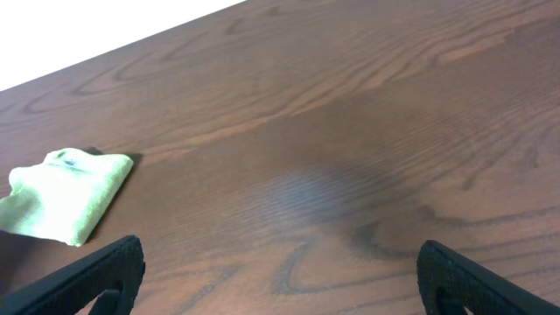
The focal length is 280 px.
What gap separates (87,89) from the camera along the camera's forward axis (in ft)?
1.831

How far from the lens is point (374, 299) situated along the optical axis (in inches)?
10.56

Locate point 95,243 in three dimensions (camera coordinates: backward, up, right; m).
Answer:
(-0.367, -0.114, -0.237)

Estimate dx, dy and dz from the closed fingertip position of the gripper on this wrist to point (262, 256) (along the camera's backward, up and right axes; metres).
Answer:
(-0.218, -0.076, -0.016)

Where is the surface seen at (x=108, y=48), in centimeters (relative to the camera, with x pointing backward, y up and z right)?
(-62.6, 24.0, -37.5)

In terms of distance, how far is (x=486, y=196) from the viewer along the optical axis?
29.4cm

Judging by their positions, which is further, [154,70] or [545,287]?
[154,70]

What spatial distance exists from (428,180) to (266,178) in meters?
0.189

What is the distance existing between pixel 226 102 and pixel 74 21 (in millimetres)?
403

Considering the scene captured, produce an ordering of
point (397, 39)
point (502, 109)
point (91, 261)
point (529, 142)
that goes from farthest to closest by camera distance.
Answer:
point (397, 39) > point (502, 109) > point (529, 142) > point (91, 261)

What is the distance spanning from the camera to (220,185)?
372 mm

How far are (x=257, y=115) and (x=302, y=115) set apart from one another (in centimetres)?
6.7

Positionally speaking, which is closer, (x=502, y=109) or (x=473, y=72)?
(x=502, y=109)

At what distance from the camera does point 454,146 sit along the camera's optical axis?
0.330m

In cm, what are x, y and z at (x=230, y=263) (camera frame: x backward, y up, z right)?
(-31.6, -12.0, -5.2)

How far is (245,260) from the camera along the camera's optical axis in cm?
31.4

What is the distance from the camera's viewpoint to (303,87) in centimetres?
43.2

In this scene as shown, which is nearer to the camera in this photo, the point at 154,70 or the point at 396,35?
the point at 396,35

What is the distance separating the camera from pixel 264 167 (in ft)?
1.221

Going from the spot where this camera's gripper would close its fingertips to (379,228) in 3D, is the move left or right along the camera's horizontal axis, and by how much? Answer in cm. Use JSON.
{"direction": "right", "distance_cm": 10.8}

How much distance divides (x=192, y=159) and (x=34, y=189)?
0.702 ft

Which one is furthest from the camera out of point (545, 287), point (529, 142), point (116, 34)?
point (116, 34)

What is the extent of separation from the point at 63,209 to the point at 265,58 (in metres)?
0.368

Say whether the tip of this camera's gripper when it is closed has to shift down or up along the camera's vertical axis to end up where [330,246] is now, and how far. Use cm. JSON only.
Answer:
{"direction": "down", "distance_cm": 6.1}

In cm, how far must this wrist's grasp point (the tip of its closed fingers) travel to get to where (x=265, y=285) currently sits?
22.5

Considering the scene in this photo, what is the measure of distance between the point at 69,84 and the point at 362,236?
25.04 inches

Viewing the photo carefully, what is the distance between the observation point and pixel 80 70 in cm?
60.2
